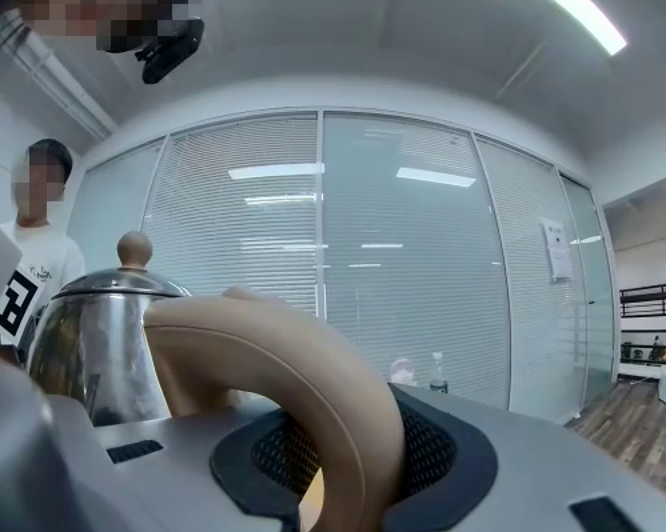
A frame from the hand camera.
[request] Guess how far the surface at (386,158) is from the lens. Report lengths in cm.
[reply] Somewhere near 108.2 cm.
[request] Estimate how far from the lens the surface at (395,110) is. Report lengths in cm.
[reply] About 116.3 cm.
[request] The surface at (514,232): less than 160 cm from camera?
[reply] yep
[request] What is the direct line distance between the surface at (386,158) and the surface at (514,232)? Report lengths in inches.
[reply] Somewhere around 37.0 in.
